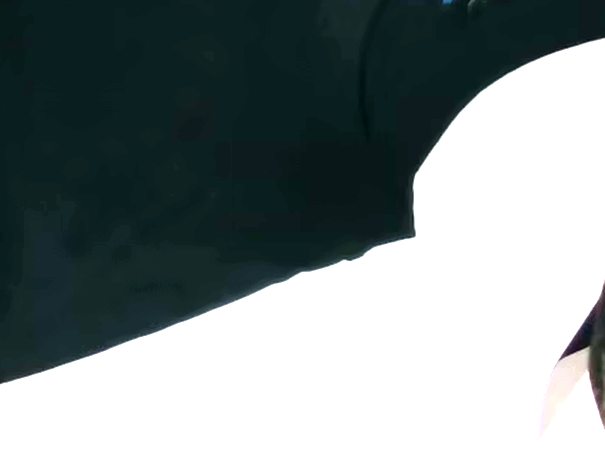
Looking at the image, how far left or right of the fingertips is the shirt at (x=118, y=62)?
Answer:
4.0 centimeters left.
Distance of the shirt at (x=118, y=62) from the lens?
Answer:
30.7 centimeters.
